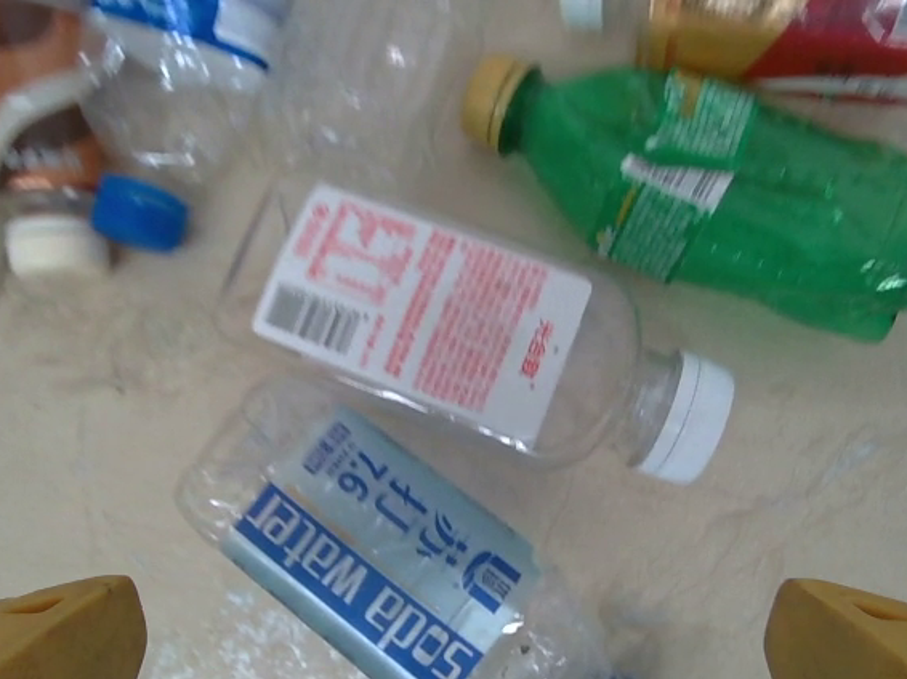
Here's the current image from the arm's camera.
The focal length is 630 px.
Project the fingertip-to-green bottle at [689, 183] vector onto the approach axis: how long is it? 12.4 centimeters
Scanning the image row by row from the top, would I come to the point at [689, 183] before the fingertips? yes
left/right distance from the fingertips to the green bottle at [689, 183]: 6.9 centimeters to the right
